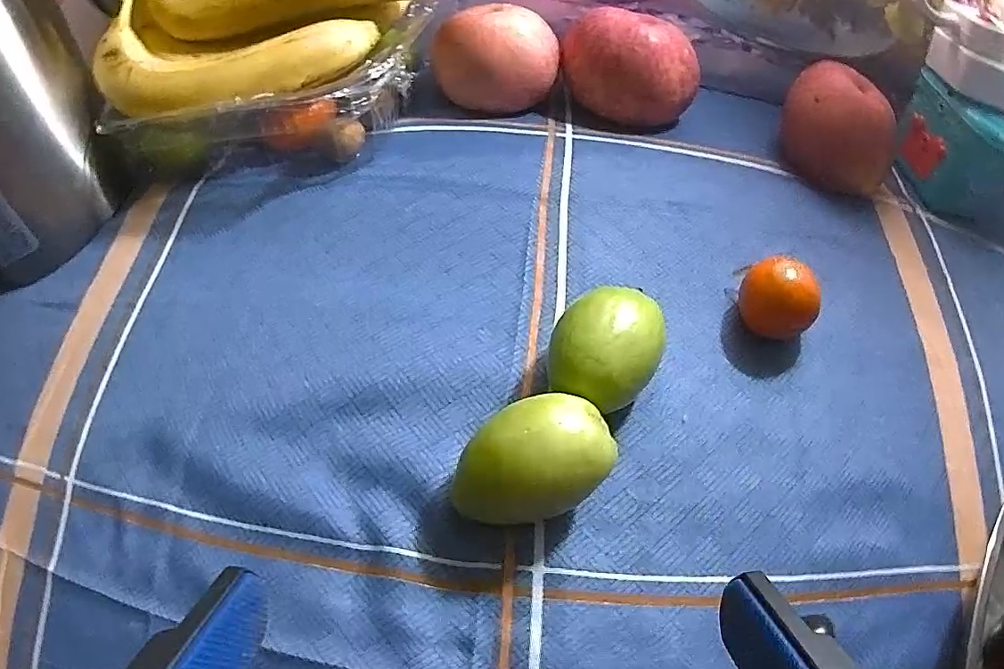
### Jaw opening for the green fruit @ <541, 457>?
0.036 m

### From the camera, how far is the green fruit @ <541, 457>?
0.156 m

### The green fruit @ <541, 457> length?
0.054 m

